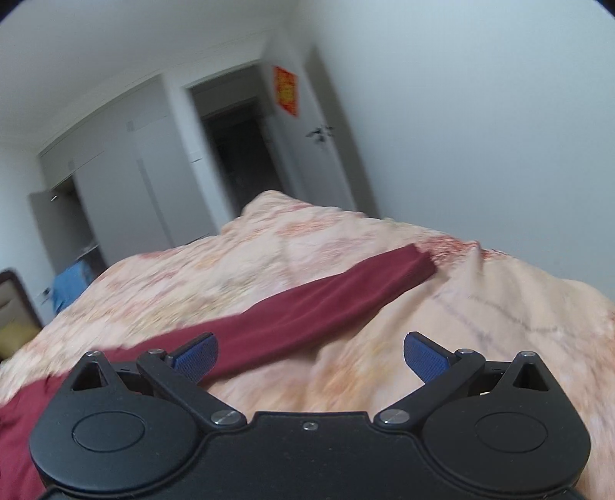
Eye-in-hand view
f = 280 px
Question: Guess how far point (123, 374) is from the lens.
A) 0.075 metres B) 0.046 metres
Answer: A)

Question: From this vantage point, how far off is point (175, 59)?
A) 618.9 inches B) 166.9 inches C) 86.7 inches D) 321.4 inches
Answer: C)

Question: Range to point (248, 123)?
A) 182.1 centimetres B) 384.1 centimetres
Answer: B)

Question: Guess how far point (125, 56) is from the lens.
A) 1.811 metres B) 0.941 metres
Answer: A)

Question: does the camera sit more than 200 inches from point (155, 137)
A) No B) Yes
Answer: A)

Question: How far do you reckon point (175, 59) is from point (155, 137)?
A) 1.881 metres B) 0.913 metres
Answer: B)

